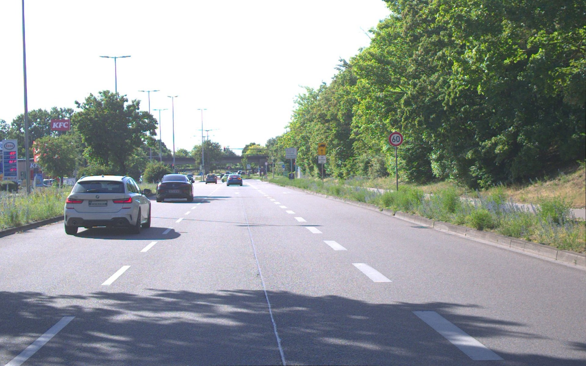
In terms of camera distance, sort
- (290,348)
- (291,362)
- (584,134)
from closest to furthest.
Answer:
(291,362) < (290,348) < (584,134)

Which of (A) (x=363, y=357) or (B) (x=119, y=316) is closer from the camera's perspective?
(A) (x=363, y=357)

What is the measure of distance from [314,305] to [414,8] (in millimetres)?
40738

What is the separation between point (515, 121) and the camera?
43.0 meters

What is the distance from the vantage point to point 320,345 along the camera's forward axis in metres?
9.17

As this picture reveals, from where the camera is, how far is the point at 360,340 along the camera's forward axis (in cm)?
945

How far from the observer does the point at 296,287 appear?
13712 millimetres

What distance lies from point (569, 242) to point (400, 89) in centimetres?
3601

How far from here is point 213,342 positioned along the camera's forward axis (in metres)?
9.33

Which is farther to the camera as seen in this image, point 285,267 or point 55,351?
point 285,267

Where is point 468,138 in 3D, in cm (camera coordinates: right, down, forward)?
(805, -183, 4745)

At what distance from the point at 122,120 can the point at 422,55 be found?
23.8 meters

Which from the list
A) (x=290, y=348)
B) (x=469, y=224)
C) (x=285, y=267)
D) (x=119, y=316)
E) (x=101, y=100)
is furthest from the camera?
(x=101, y=100)

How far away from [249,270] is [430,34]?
3346cm

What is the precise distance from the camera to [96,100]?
66878 mm

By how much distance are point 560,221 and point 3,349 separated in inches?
507

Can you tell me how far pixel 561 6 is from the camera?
76.3ft

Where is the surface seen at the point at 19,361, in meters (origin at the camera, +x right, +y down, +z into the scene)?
(-2.20, 1.47, 8.48)

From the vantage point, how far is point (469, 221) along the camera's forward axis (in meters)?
26.4

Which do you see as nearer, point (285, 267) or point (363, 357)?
point (363, 357)

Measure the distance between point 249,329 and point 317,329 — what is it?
25.9 inches

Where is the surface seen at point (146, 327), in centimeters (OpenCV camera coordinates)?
(-144, 146, 1040)

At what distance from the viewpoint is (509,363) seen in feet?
27.4
